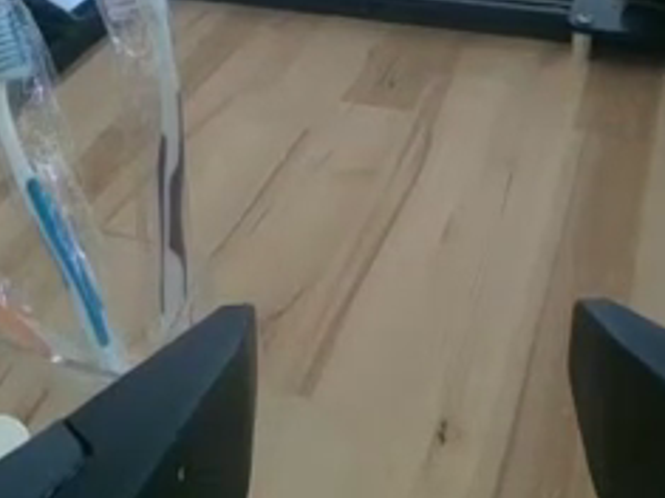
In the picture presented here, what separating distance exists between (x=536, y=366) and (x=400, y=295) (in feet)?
0.222

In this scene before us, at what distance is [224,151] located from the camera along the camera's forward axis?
0.497m

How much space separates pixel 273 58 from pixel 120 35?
316 millimetres

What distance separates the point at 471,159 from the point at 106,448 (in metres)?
0.425

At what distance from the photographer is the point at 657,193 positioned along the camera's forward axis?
44.9 cm

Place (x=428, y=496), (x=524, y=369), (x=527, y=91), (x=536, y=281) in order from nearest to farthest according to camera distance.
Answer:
1. (x=428, y=496)
2. (x=524, y=369)
3. (x=536, y=281)
4. (x=527, y=91)

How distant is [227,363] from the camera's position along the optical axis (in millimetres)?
88

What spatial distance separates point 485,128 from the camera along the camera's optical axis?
50.2 centimetres

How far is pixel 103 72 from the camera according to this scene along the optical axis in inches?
22.61

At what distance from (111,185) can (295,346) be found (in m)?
0.157

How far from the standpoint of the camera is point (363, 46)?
58.4 cm

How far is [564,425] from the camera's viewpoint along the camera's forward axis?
1.132 feet

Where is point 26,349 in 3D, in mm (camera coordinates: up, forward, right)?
(-31, 291, -95)

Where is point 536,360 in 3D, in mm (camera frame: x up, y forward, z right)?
(-44, 371, 81)

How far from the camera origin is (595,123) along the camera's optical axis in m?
0.502

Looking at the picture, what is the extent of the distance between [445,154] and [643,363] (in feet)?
1.321

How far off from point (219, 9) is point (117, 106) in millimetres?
136

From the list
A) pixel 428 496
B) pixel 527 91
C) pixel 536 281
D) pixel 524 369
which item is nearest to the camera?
pixel 428 496

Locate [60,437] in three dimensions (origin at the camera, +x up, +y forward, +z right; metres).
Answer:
(-0.014, 0.072, -0.021)

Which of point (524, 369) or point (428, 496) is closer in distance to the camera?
point (428, 496)

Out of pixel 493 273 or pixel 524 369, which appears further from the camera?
pixel 493 273

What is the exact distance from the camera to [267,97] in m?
0.541

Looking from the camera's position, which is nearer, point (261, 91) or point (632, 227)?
point (632, 227)
